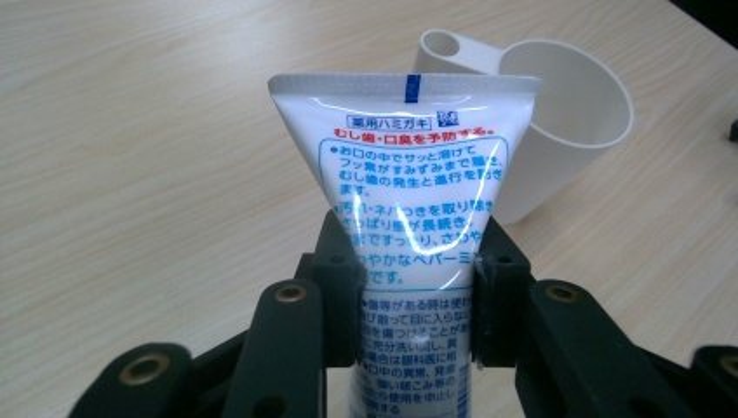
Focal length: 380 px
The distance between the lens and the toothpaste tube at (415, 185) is 8 cm.
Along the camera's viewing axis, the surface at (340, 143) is 9 cm out.
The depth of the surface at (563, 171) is 20 cm.
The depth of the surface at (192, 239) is 23 cm.
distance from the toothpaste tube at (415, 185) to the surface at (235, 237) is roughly 18 cm
